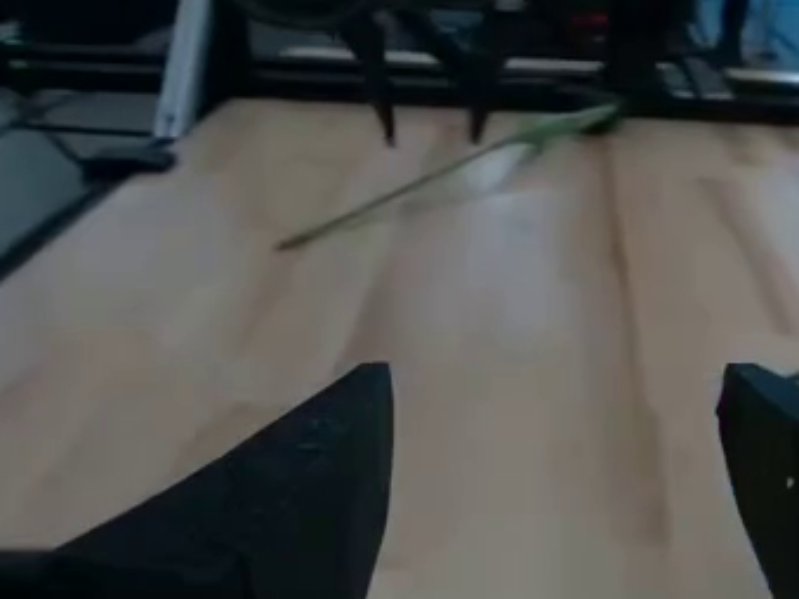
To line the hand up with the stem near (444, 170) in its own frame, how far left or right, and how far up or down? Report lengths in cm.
left by 4.6 centimeters / down by 7.3 centimeters

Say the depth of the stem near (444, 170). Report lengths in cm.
53.9 centimeters

